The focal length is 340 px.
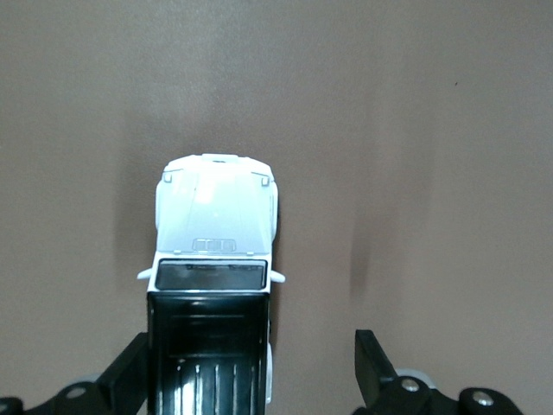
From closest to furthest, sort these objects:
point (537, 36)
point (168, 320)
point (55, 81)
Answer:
1. point (168, 320)
2. point (55, 81)
3. point (537, 36)

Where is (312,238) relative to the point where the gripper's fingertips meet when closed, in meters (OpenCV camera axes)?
(0.027, -0.049, 0.007)

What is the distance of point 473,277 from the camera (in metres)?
0.183

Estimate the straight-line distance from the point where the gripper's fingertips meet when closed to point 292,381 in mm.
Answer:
35

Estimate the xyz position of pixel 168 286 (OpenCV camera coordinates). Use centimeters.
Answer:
(-4.0, 2.7, 12.0)

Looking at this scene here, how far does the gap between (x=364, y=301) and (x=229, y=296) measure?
0.282ft

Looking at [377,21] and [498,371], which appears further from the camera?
[498,371]

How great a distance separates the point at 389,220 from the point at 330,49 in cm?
9.1

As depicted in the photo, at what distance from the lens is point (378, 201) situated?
0.174m

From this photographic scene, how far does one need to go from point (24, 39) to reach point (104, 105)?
0.141 ft

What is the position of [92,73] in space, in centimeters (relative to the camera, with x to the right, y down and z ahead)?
(-8.6, -6.4, 15.3)

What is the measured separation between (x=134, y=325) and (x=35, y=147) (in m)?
0.096

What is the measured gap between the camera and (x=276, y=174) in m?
0.167

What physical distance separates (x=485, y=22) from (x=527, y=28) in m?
0.024

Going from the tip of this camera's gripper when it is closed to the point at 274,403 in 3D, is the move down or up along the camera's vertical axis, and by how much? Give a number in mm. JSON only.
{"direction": "down", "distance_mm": 40}

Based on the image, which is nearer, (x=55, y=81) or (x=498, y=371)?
(x=55, y=81)

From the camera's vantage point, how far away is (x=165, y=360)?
12.0cm

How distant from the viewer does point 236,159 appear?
142 millimetres

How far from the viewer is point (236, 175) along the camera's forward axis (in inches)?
5.30

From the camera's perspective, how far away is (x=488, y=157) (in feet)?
0.584

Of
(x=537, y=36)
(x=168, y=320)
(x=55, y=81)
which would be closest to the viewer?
(x=168, y=320)

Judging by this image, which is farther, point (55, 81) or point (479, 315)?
point (479, 315)

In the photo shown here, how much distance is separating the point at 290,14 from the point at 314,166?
0.243ft

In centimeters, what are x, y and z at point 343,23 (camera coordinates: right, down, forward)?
(3.2, -9.2, 16.4)

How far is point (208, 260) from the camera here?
0.129m

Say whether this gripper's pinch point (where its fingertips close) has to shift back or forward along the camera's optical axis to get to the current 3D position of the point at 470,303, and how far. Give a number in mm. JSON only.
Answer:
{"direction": "forward", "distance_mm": 20}

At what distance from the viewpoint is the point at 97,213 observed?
0.521 feet
